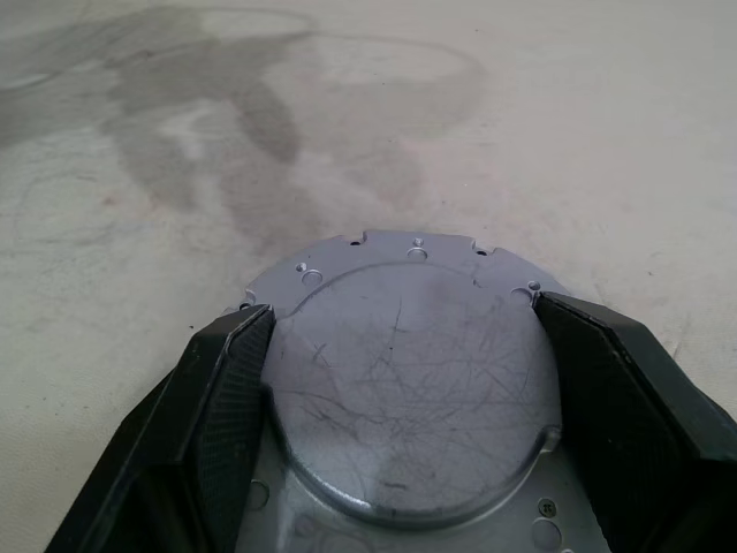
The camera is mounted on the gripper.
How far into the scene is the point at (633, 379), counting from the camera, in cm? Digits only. 6.6
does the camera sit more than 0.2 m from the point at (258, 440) no
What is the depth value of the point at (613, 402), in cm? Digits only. 7.1
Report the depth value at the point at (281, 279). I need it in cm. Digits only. 11.4
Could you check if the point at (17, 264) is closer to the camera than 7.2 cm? no
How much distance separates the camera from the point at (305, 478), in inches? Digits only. 3.1
